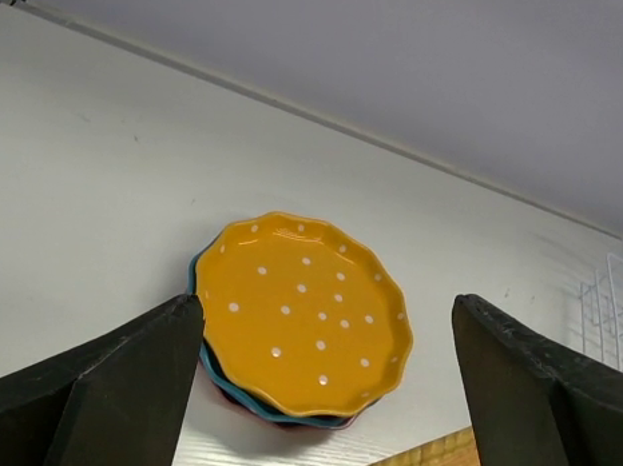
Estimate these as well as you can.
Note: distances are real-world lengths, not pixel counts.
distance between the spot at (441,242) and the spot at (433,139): 19 cm
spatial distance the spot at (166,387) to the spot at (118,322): 33 cm
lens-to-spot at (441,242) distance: 64 cm
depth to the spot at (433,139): 76 cm
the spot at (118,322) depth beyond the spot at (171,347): 30 cm
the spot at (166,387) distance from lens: 12 cm
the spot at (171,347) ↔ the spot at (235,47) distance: 61 cm
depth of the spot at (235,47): 68 cm
